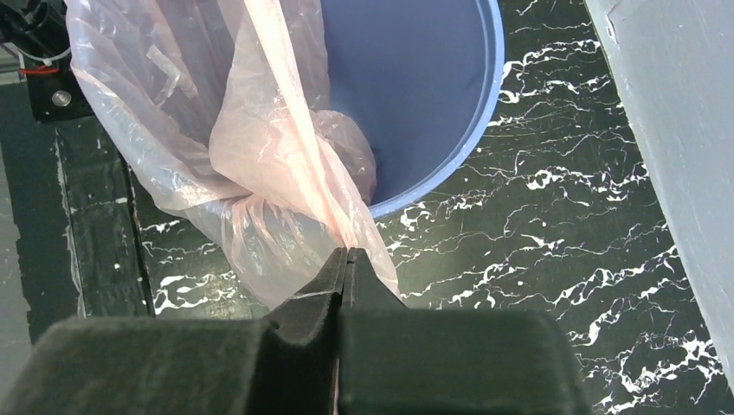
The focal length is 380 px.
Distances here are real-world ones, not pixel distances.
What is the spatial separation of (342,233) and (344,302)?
0.216 ft

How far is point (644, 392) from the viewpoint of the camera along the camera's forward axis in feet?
1.64

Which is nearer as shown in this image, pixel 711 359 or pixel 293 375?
pixel 293 375

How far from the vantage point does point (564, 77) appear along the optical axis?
1.861 feet

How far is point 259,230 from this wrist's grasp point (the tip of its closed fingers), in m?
0.05

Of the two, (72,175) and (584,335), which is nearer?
(72,175)

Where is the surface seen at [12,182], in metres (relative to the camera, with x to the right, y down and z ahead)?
(-0.407, -0.033, 0.426)

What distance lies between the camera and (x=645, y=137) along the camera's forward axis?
56.5 cm

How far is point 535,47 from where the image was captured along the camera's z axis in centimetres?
56.8

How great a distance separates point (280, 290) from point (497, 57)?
0.617ft

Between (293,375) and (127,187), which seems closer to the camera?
(293,375)

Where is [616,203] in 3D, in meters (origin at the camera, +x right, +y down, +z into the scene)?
(0.364, -0.011, 0.543)

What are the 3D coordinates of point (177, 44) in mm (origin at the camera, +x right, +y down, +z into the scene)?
(-133, -117, 261)

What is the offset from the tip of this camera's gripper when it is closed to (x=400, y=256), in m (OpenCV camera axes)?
(0.050, 0.040, 0.333)

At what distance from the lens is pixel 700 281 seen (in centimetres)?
52.9

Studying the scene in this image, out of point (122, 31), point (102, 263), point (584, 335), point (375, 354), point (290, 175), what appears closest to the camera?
point (375, 354)

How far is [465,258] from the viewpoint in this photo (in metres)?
0.49

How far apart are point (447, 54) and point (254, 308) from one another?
0.34m

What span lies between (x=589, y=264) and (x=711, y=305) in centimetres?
18.6

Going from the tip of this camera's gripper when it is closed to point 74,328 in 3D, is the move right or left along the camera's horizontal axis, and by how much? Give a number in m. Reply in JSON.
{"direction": "left", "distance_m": 0.018}

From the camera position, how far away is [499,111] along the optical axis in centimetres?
53.9

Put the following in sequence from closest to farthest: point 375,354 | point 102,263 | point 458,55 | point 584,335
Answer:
1. point 375,354
2. point 458,55
3. point 102,263
4. point 584,335

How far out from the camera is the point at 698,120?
499 millimetres

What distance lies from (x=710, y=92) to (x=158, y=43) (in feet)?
2.06

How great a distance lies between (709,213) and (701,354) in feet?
0.65

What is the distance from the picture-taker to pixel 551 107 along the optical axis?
554 millimetres

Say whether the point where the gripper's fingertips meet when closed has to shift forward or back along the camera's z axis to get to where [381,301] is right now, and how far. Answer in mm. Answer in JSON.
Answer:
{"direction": "back", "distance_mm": 60}
